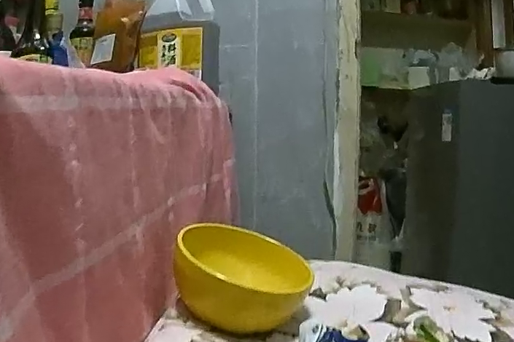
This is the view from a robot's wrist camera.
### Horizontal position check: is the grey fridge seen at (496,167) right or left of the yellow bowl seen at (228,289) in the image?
right

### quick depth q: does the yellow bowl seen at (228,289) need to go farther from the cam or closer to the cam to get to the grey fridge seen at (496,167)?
farther

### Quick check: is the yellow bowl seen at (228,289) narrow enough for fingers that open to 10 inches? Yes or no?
yes

